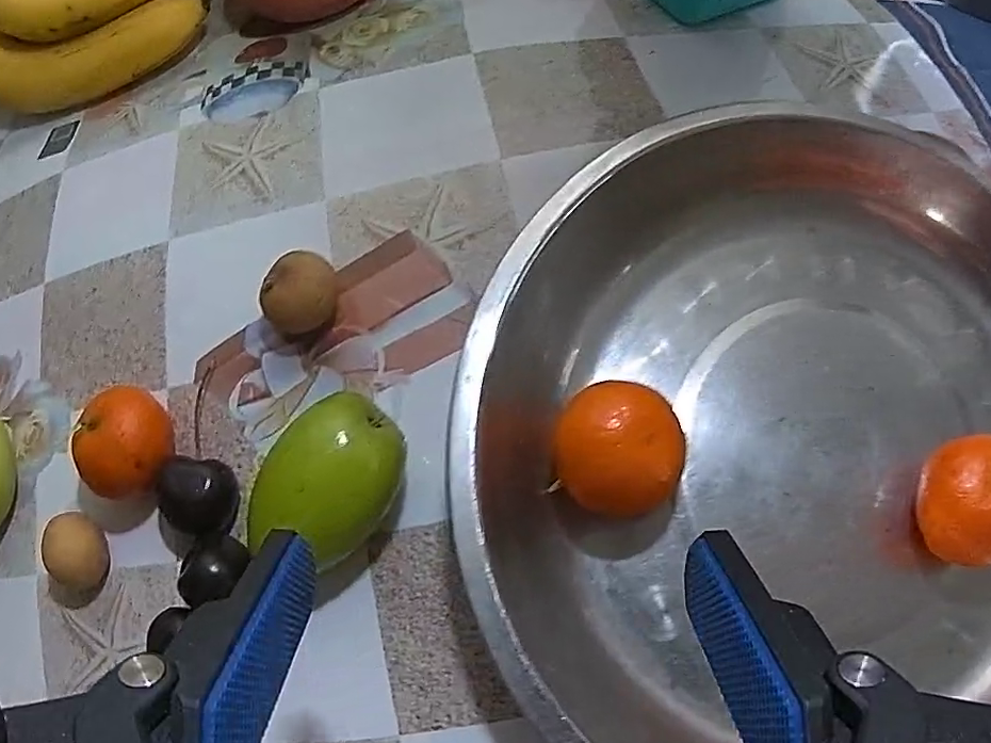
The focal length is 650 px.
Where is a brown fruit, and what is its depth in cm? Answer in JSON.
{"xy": [298, 290], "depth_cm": 19.8}
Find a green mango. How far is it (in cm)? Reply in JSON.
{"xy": [328, 478], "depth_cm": 16.6}
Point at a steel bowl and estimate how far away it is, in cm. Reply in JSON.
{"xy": [826, 290], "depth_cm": 20.7}
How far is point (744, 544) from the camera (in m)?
0.181
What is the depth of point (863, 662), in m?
0.071
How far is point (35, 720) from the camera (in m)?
0.063
